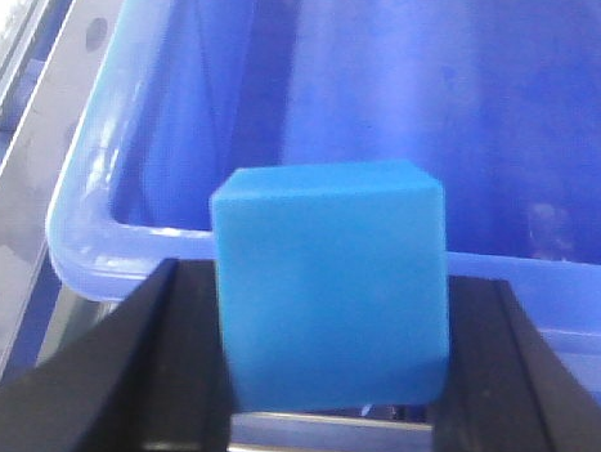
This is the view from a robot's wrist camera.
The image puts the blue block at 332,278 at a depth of 9.6 centimeters.
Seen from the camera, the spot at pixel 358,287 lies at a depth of 9.6 centimeters.
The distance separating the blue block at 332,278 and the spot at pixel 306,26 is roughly 39.4 centimeters.
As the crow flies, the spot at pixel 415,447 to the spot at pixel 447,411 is 21.2 centimeters.
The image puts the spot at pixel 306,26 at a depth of 45.9 centimeters.
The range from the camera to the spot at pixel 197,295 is 11.2 centimeters.
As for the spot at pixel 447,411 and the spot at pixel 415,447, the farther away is the spot at pixel 415,447.
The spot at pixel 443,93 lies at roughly 43.4 centimeters from the camera.
